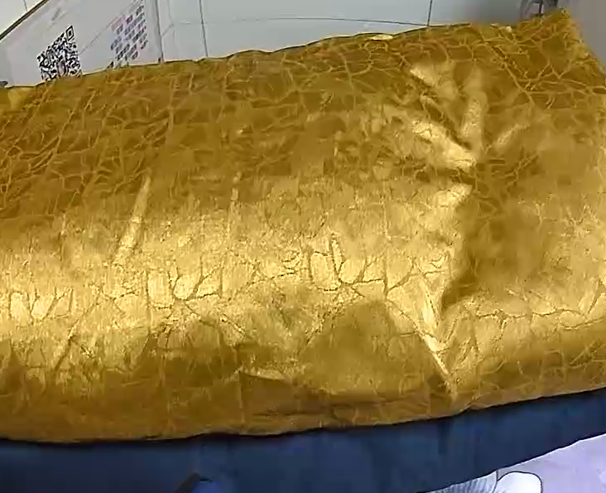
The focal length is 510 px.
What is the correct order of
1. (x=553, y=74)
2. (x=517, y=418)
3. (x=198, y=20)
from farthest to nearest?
(x=198, y=20) > (x=553, y=74) > (x=517, y=418)

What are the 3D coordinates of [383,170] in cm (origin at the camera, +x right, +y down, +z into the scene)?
(3.9, -3.8, 25.1)

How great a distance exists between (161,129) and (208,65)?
0.237 ft

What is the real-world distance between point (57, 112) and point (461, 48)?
0.273 m

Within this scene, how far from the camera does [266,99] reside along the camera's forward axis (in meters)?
0.274

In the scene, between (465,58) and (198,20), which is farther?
(198,20)

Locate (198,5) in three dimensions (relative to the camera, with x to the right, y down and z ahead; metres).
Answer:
(-0.326, -0.683, 1.318)

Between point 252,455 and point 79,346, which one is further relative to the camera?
point 252,455

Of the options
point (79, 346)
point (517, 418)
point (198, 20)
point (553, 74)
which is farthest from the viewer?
point (198, 20)

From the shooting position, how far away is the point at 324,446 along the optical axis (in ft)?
0.812

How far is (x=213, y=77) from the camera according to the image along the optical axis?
0.977 ft

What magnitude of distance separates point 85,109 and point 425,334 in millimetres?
247

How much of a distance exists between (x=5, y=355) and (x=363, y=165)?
0.645 ft

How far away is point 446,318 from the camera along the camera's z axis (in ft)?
0.744

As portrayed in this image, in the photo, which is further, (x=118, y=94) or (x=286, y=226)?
(x=118, y=94)

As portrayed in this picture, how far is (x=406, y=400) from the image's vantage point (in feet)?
0.734

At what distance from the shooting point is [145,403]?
0.216 meters

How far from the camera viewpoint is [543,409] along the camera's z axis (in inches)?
9.66

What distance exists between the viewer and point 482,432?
0.252m

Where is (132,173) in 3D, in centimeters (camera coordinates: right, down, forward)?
(-8.7, -3.8, 24.7)

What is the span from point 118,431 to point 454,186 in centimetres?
21.1

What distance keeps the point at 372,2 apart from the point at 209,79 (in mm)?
1117

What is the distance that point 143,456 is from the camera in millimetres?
242
